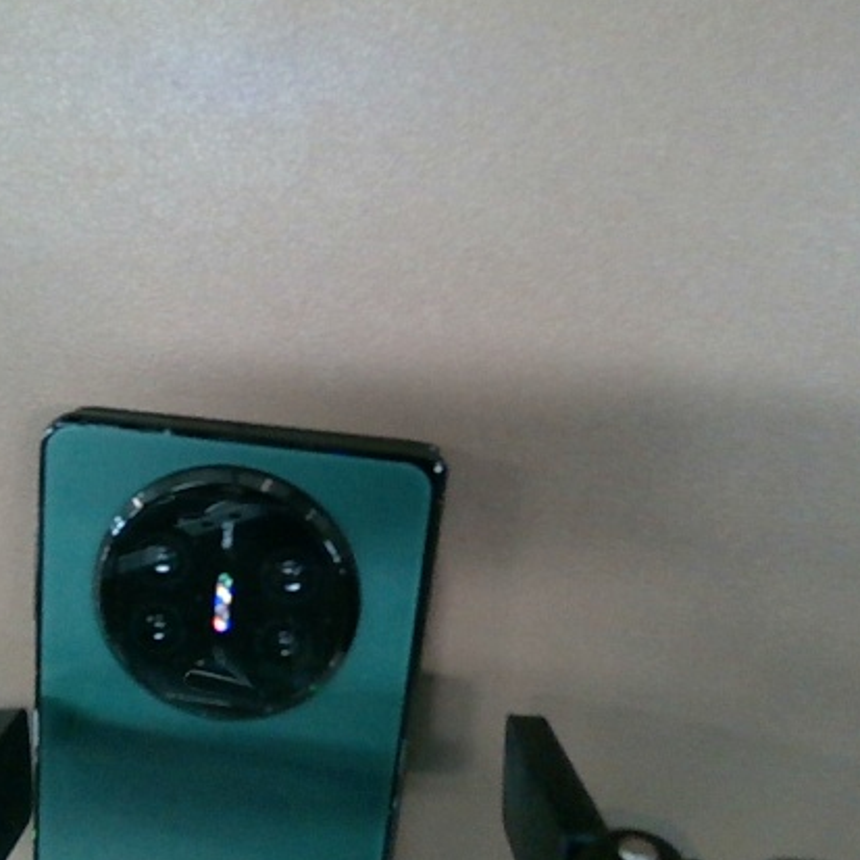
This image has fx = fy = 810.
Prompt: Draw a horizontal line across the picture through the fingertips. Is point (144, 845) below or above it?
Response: Below.

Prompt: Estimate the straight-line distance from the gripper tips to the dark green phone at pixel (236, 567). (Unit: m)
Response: 0.046 m.

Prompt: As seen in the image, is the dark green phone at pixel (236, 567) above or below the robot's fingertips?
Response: Above.

